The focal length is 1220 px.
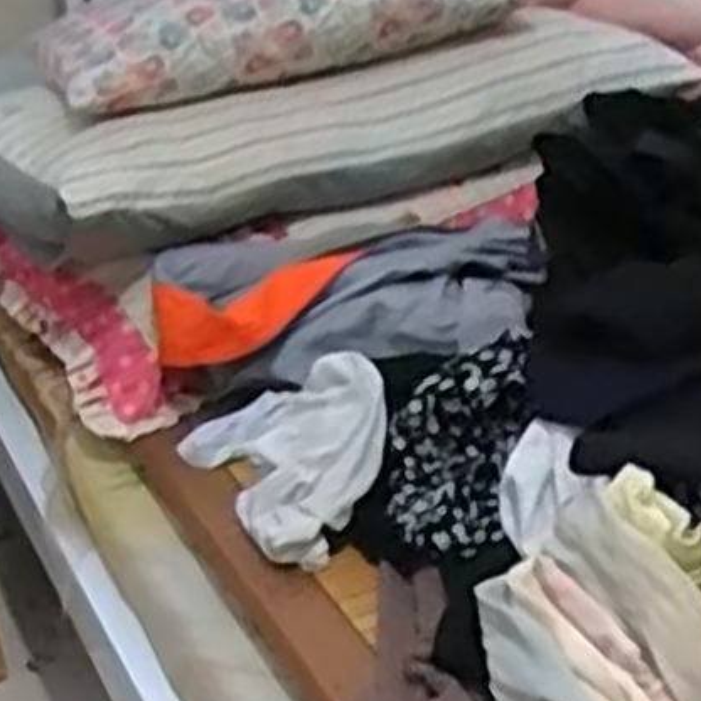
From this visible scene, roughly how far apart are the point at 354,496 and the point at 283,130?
1.338ft

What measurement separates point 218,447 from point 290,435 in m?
0.097

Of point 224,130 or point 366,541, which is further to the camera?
point 224,130

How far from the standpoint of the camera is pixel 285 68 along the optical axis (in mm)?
1171

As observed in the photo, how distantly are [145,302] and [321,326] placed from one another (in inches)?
6.27

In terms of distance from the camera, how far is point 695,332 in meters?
0.761

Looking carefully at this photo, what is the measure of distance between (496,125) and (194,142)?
0.314 meters

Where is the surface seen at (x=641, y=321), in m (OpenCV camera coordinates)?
(0.179, -0.018, 0.774)

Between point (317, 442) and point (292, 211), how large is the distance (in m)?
0.315

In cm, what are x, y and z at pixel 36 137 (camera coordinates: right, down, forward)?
(-29.4, -20.0, 112.5)

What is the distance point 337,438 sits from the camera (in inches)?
34.53

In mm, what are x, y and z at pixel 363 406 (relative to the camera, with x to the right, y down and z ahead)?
(9, 40, 882)

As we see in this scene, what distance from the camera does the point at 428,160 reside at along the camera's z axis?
119.0 cm

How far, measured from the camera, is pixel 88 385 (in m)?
1.076

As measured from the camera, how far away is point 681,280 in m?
0.763

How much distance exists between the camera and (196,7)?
1144 millimetres

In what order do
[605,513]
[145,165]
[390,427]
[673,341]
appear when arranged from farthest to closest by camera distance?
1. [145,165]
2. [390,427]
3. [673,341]
4. [605,513]

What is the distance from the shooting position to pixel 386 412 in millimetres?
871

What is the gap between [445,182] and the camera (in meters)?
1.220

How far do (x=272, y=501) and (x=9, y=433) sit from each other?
0.669 m

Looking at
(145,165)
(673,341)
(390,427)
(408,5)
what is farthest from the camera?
(408,5)

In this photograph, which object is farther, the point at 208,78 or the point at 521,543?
the point at 208,78
